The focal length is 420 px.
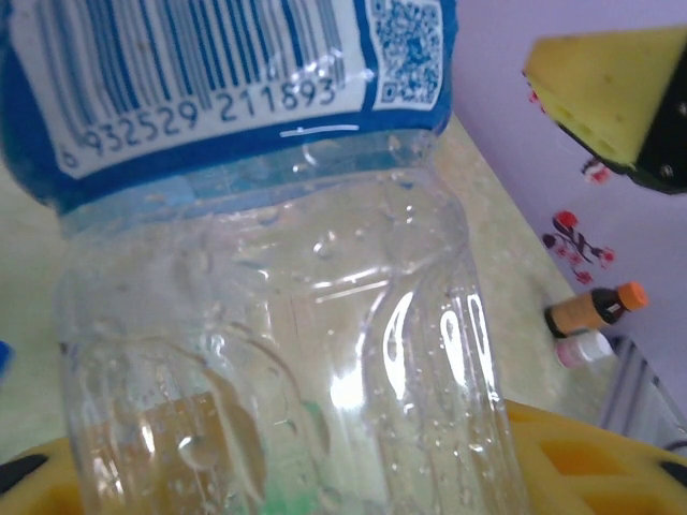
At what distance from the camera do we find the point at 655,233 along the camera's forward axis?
555 mm

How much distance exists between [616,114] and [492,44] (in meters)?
0.508

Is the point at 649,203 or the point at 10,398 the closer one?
the point at 10,398

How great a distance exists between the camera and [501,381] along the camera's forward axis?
1.353ft

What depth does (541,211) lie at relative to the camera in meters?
0.640

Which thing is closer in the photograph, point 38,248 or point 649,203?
point 38,248

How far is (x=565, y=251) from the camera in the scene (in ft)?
2.088

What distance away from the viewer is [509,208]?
58.2 cm

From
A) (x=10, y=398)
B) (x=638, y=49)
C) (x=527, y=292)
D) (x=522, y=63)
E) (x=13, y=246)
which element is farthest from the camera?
(x=522, y=63)

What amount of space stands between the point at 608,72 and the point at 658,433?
0.573 meters

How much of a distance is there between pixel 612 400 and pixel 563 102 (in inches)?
18.85

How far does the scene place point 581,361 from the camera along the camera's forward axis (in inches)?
18.37

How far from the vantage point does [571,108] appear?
0.586 feet

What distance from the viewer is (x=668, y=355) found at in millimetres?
595

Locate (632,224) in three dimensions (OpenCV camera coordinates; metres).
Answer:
(0.394, -0.044, 0.569)

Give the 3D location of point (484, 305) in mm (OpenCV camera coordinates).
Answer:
(151, 51, 450)

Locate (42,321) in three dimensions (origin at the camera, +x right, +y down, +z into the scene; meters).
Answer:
(-0.158, 0.034, 0.219)

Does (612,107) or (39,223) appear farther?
(39,223)

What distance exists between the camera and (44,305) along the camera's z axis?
222 mm

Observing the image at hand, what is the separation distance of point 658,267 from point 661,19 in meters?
0.306

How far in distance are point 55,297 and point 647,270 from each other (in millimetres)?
673

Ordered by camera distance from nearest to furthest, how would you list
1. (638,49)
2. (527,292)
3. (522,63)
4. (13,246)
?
(638,49) → (13,246) → (527,292) → (522,63)

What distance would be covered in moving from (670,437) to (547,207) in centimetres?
35.1
